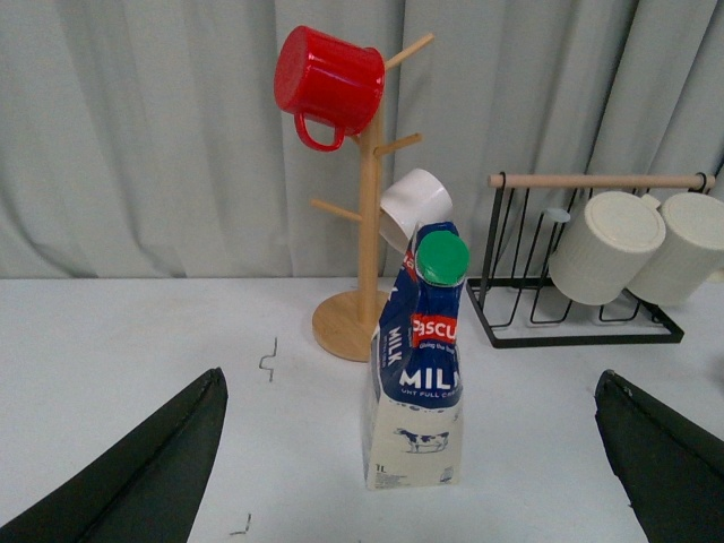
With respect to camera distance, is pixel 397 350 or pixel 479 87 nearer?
pixel 397 350

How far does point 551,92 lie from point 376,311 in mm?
308

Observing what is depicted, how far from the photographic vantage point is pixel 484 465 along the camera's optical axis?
0.378m

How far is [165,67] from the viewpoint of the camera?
0.441m

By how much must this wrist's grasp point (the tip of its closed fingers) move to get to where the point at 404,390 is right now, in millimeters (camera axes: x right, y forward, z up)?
(17, 175, -47)

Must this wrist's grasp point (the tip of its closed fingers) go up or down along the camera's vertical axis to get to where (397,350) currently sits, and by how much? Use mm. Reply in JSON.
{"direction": "down", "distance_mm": 27}

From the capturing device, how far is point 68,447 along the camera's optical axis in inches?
15.24

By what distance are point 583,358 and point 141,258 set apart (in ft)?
1.824

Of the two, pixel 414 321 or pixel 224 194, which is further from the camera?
pixel 224 194

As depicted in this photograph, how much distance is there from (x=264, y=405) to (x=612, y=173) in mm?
481

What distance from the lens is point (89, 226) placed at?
55.1 centimetres

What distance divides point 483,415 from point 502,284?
24.0cm

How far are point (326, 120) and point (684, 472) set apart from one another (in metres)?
0.348

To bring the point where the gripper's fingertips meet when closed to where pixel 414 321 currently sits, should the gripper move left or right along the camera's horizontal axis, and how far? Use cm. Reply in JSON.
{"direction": "right", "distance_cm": 2.2}

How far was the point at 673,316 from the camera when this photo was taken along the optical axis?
568 millimetres

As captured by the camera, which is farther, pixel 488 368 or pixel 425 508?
pixel 488 368

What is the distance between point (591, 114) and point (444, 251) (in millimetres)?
377

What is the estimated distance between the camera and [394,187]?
1.553 feet

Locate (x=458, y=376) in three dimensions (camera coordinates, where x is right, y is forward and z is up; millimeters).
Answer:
(59, 277, -60)

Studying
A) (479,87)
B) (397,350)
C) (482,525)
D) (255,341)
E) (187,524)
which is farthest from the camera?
(255,341)

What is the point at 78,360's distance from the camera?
1.576ft

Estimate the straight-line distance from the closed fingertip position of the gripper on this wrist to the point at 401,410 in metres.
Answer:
0.199

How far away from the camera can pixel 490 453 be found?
388 millimetres

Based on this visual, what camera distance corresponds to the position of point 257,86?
469 mm

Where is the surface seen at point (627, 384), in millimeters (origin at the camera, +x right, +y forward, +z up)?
(55, 92, -22)

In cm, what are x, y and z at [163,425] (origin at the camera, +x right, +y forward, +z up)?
(-3.5, 7.8, -2.6)

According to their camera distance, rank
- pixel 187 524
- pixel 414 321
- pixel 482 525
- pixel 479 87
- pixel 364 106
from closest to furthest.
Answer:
pixel 187 524 → pixel 414 321 → pixel 482 525 → pixel 364 106 → pixel 479 87
